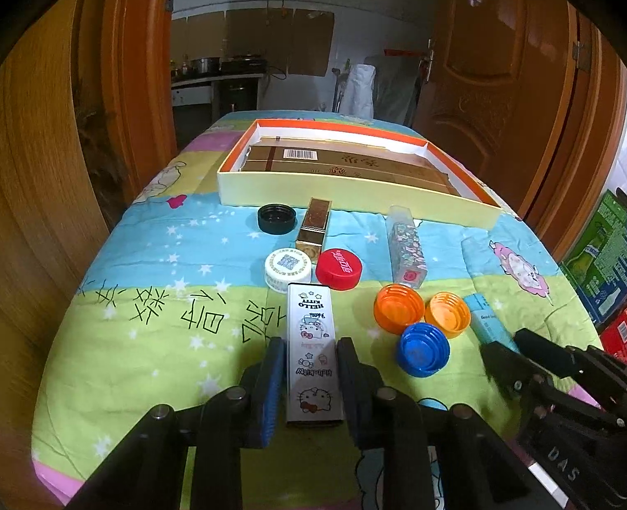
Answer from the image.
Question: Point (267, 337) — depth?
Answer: about 12.7 cm

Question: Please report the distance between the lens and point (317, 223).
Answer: about 18.4 cm

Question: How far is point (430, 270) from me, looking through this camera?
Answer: about 18.2 cm

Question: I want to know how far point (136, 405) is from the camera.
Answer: about 8.6 cm

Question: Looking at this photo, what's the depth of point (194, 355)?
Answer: about 11.3 cm

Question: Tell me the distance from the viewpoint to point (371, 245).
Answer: about 19.8 cm

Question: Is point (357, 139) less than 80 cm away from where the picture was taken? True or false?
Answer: true

